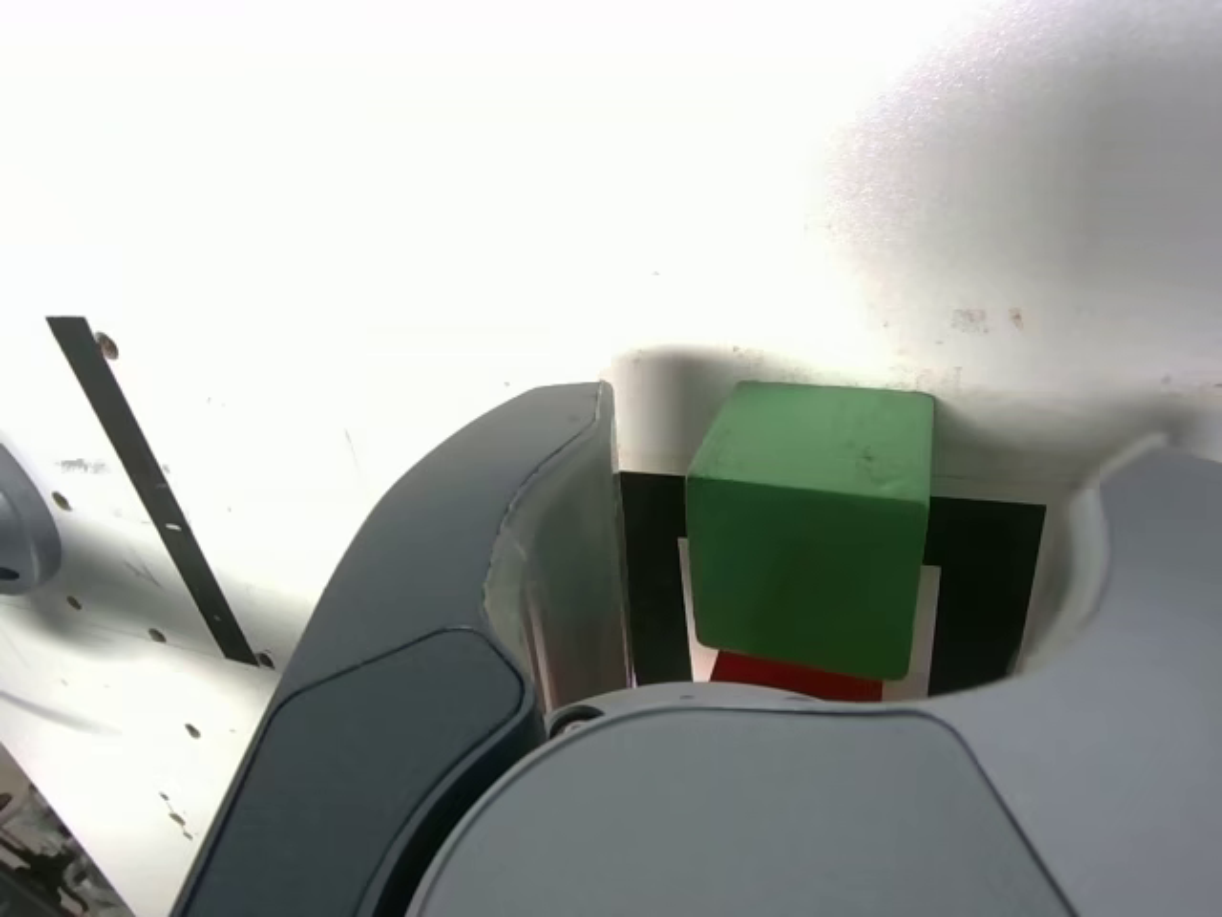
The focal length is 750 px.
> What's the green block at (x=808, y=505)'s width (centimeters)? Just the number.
3.9
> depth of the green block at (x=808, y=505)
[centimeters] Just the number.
12.5
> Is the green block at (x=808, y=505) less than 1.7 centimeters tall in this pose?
no
